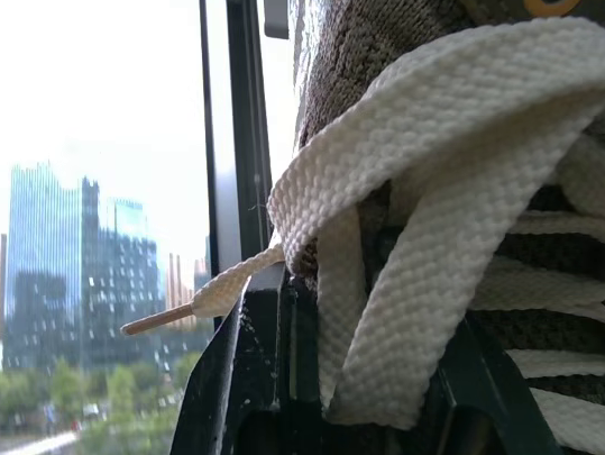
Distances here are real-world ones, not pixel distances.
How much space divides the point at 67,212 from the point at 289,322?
31.90 inches

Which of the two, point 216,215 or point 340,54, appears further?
point 216,215

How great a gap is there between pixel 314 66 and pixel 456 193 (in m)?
0.04

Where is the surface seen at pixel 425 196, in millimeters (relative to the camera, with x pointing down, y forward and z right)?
(-5, 65, 18)

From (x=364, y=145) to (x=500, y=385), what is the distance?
3.8 cm

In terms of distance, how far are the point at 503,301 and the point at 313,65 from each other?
0.06m

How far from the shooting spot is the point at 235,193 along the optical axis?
85.0 centimetres

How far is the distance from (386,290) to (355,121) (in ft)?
0.08

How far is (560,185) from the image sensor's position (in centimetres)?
8.1

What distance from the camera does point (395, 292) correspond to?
0.06 meters

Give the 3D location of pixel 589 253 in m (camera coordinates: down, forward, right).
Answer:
(0.005, 0.086, 0.056)

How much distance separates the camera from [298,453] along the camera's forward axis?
0.06 meters

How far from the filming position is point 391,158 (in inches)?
2.46

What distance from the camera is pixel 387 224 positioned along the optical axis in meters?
0.07

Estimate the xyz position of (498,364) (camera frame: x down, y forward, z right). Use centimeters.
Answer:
(1.9, 6.1, 2.7)

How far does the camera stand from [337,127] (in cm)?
6.6

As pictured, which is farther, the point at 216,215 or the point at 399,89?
the point at 216,215

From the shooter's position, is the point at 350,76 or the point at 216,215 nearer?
the point at 350,76

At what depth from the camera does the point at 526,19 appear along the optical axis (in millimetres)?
75

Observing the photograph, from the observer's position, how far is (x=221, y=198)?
2.853 ft

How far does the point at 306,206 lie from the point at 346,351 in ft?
0.08
